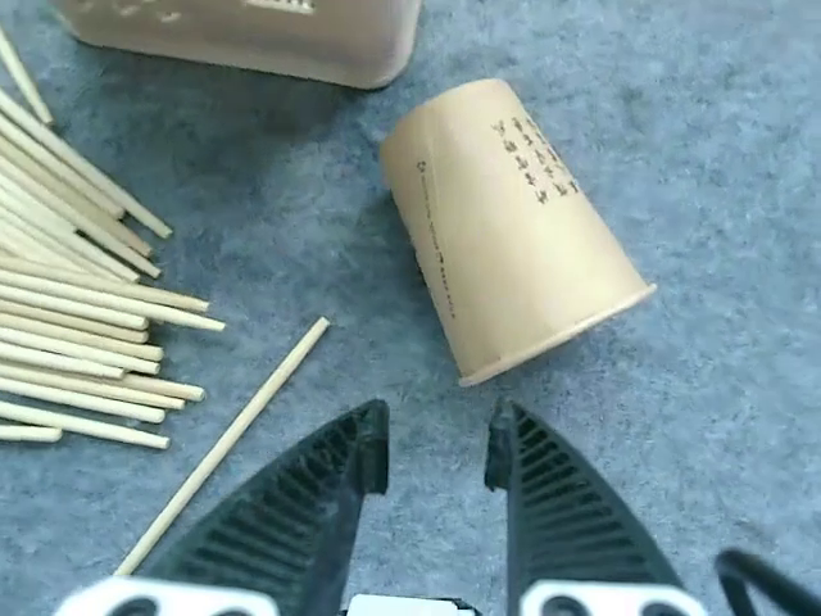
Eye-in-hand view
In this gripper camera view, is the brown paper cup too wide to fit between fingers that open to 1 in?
Yep
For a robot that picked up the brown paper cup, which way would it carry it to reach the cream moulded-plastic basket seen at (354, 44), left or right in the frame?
Left
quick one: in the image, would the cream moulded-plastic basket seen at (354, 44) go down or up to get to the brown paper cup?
Down
